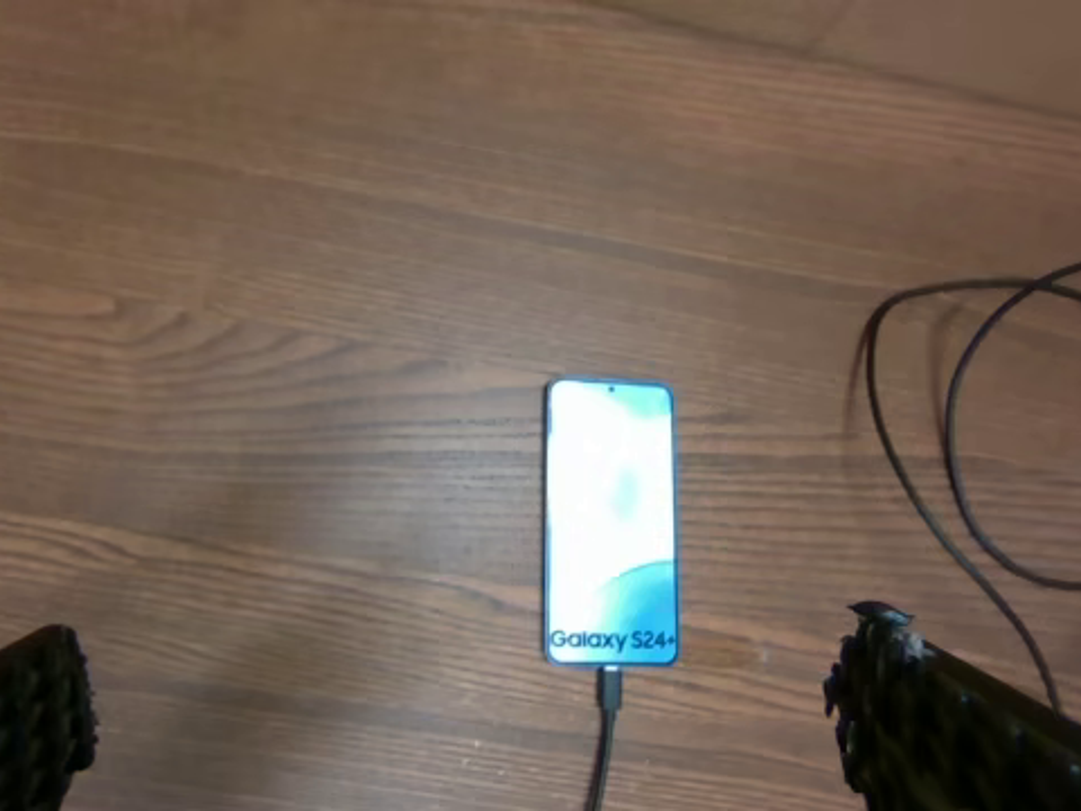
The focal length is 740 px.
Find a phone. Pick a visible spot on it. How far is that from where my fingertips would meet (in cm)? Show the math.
Where the fingertips would meet: at (433, 665), depth: about 9.5 cm
Phone: at (611, 447), depth: about 41.4 cm
Ahead = object depth - fingertip depth = 41.4 - 9.5 = 31.9 cm
Right of the fingertips: about 9.7 cm
Down from the fingertips: about -1.1 cm
Distance = sqrt(ahead^2 + right^2 + down^2) = sqrt(31.9^2 + 9.7^2 + (-1.1)^2) = 33.4 cm
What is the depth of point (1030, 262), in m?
0.48
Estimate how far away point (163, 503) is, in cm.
38.5
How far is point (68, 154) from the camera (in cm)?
41.0
